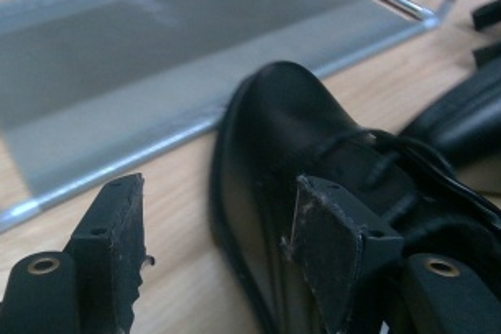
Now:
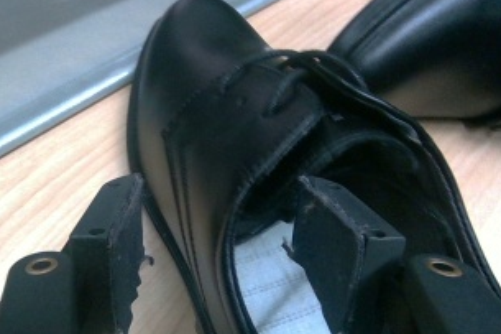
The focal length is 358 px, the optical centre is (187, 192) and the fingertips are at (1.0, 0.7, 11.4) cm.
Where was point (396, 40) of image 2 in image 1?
[474, 124]
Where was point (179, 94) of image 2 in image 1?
[271, 155]
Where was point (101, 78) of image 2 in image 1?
[187, 124]
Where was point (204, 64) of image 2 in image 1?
[294, 131]
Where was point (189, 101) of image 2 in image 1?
[283, 162]
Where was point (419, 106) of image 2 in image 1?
[488, 182]
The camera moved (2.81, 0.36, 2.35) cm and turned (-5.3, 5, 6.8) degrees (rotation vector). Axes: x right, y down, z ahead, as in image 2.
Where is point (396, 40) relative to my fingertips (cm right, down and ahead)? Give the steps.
In image 1: (474, 124)
Lens distortion: small
Corrected for the turn = (474, 124) rotated by (5.3, -5, -6.8) degrees = (421, 64)
Shift in x = 421 - 396 = 25 px
Pixels from centre = 421 - 187 = 234 px
Depth = (focal length · move right - pixels from centre · move ahead) / shift = (358 · 2.81 - 234 · 2.35) / 25 = (1005.98 - 549.9) / 25 = 456.08 / 25 = 18.2 cm
Right of the camera ≈ 10.8 cm
Down from the camera ≈ -7.8 cm
Offset = (right, down, depth) - fingertips = (10.8, -7.8, 18.2) - (1.0, 0.7, 11.4) = (9.8, -8.5, 6.8) cm
Between the fingers? no
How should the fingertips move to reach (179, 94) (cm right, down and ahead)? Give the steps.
In image 1: (271, 155)
Lens distortion: small
Corrected for the turn = (271, 155) rotated by (5.3, -5, -6.8) degrees = (233, 114)
Shift in x = 233 - 179 = 54 px
Pixels from centre = 233 - 187 = 46 px
Depth = (focal length · move right - pixels from centre · move ahead) / shift = (358 · 2.81 - 46 · 2.35) / 54 = (1005.98 - 108.1) / 54 = 897.88 / 54 = 16.6 cm
Right of the camera = (x - centre x) · depth / focal length = (179 - 187) · 16.6 / 358 = -0.4 cm
Down from the camera = (y - centre y) · depth / focal length = (94 - 192) · 16.6 / 358 = -4.5 cm
Offset = (right, down, depth) - fingertips = (-0.4, -4.5, 16.6) - (1.0, 0.7, 11.4) = (-1.4, -5.2, 5.2) cm
Between the fingers? no
